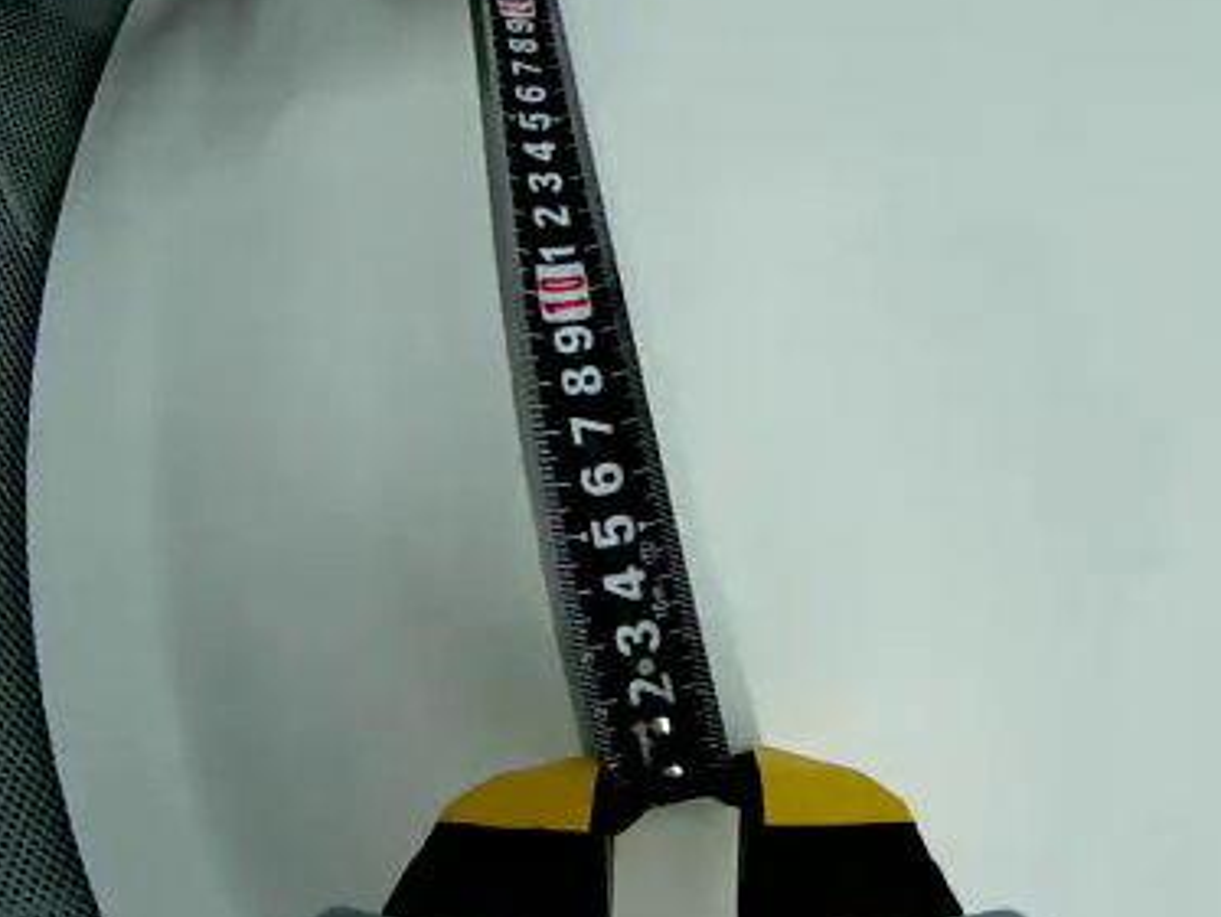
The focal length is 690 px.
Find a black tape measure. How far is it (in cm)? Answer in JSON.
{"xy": [608, 527], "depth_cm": 11.9}
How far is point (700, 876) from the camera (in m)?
0.12
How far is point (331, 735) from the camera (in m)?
0.13
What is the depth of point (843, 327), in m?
0.15
